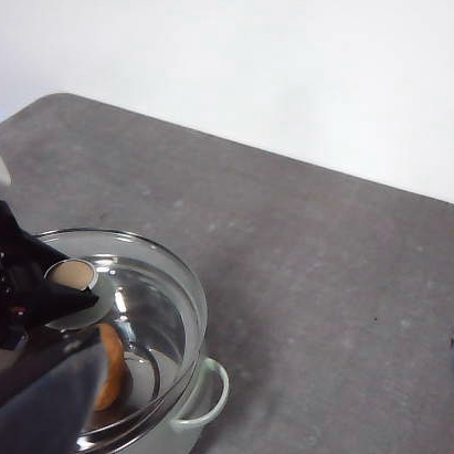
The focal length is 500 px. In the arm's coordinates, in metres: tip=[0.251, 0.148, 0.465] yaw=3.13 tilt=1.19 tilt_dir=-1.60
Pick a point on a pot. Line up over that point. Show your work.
Pot: at (176, 421)
Going straight down, the gripper lands: below the picture
Error right in the picture ≈ -0.068 m
Error up in the picture ≈ 0.139 m
Picture right, in the arm's axes = (cos(yaw), sin(yaw)) = (cos(3.13), sin(3.13)) = (-1.000, 0.012)
Picture up, in the arm's axes = (-sin(yaw), cos(yaw)) = (-0.012, -1.000)
Move = error right × picture right + error up × picture up = -0.068 × (-1.000, 0.012) + 0.139 × (-0.012, -1.000) = (0.066, -0.140) m
New position = tip + move = (0.251, 0.148) + (0.066, -0.140) = (0.317, 0.008) m
Length of the move = √(0.066² + (-0.140)²) = 0.155 m
Lined up before the move (within 0.02 m)? 0.155 ≥ 0.02, so no
